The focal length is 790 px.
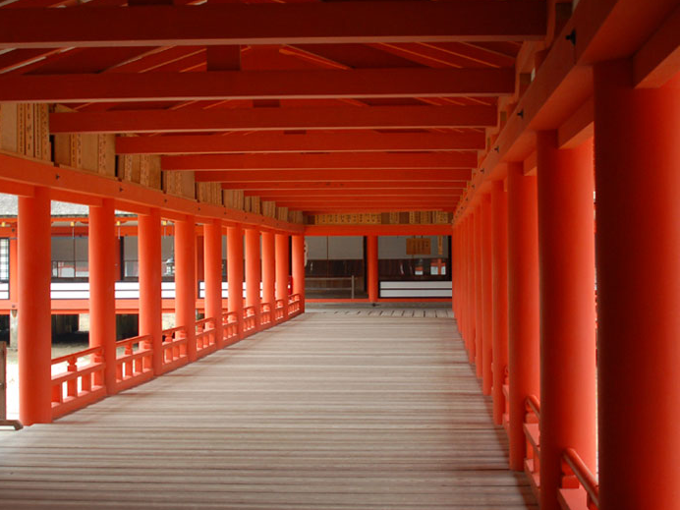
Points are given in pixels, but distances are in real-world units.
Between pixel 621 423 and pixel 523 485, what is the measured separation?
2.85 m

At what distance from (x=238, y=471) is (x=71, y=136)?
3.73 meters

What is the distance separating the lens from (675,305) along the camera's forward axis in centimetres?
276

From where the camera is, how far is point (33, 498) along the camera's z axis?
5.01 metres

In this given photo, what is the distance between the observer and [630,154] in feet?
9.07

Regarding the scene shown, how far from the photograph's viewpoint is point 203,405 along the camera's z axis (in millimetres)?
8438

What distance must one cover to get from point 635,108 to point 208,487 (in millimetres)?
3779

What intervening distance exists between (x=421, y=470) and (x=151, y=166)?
19.0 feet

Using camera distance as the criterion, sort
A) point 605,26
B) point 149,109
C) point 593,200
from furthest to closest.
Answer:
1. point 149,109
2. point 593,200
3. point 605,26

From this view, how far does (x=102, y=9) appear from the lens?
3.85 meters

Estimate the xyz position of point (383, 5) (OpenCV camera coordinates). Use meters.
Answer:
(0.21, -1.23, 3.94)

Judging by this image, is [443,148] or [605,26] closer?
[605,26]

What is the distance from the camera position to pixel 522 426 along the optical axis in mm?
5658

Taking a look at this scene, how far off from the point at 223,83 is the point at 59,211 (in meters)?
11.5

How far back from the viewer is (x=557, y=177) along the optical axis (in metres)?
4.24

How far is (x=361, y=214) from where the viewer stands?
2266 cm

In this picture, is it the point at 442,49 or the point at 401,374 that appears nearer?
the point at 442,49

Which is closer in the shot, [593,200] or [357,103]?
[593,200]

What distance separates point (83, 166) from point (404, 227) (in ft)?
50.7

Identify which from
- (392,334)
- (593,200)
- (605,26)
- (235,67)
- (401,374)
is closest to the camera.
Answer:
(605,26)

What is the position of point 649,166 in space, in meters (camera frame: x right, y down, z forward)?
(1.04, -0.30, 2.76)

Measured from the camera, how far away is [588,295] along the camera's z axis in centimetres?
427

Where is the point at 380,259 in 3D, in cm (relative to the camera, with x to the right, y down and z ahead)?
(124, 15, 2464)
